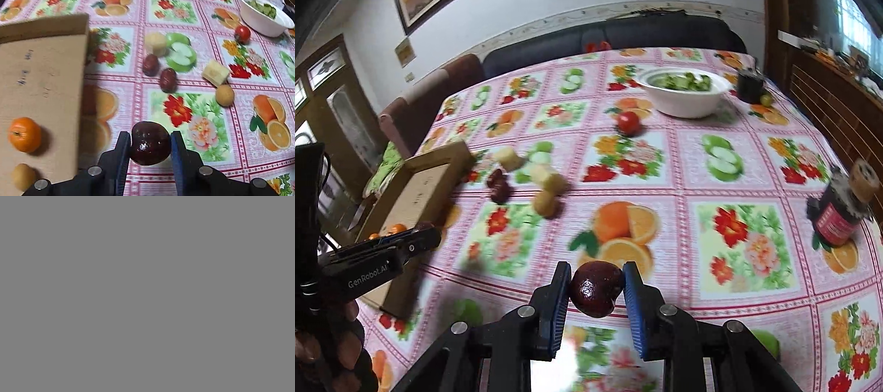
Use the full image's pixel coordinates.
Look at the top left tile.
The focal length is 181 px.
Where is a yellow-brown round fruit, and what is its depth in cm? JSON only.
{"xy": [225, 95], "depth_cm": 20.7}
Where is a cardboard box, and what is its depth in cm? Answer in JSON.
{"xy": [41, 62], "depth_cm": 22.6}
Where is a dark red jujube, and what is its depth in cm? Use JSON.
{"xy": [149, 147], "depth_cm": 11.1}
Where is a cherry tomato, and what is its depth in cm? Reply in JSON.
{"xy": [242, 34], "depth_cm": 28.4}
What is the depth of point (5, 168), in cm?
13.6
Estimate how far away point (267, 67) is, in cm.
27.5
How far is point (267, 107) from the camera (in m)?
0.223
